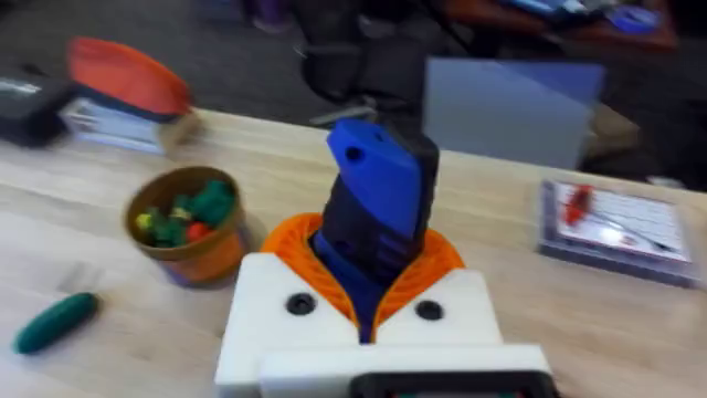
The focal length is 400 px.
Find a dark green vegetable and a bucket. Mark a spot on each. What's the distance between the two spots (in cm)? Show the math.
Dark green vegetable: at (70, 313), depth ≈ 47.5 cm
Bucket: at (200, 263), depth ≈ 47.0 cm
Offset in the image plane ≈ 16.7 cm
Depth offset = 47.5 − 47.0 = 0.5 cm
Straight-line distance = √(offset in the image plane² + depth offset²) = √(16.7² + 0.5²) = 16.7 cm
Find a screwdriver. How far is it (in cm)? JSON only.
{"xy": [578, 208], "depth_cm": 56.2}
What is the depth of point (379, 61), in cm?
160.0
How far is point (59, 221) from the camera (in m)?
0.60
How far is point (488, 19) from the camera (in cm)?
137.8
